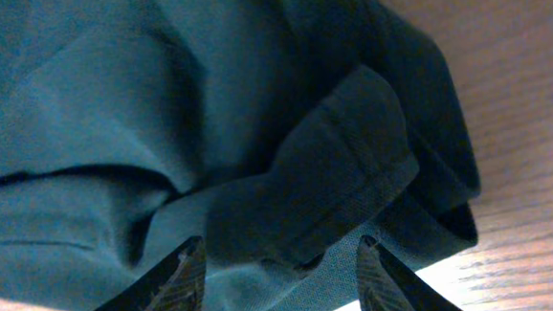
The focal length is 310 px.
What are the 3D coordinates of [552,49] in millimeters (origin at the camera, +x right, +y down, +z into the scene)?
(89, -34, 98)

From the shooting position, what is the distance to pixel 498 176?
0.107 m

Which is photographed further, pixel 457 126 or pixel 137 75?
pixel 137 75

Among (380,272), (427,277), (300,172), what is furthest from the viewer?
(427,277)

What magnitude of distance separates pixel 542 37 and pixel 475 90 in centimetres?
2.5

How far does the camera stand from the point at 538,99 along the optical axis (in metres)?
0.101

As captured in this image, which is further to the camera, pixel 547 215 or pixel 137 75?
pixel 137 75

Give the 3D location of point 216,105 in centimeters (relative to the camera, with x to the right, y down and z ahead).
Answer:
(-2.4, -2.0, 12.3)

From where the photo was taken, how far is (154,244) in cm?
12.8

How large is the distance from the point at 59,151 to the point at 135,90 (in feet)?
0.202

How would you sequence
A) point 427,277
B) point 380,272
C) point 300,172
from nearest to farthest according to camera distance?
point 380,272 < point 300,172 < point 427,277

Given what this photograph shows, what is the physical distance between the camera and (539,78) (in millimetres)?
100

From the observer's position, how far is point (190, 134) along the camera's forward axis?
127 mm

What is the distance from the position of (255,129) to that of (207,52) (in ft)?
0.124

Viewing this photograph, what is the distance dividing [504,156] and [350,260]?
0.214ft

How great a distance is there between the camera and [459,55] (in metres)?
0.106

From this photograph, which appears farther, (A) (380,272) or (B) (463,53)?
(B) (463,53)

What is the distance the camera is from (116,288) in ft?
0.516

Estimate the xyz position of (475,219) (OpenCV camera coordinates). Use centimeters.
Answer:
(7.2, 2.3, 11.2)

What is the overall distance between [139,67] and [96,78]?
0.082 ft

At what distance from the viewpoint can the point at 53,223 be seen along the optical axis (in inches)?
6.28

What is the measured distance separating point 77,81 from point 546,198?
0.194 metres

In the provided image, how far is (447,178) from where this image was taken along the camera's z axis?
0.102m
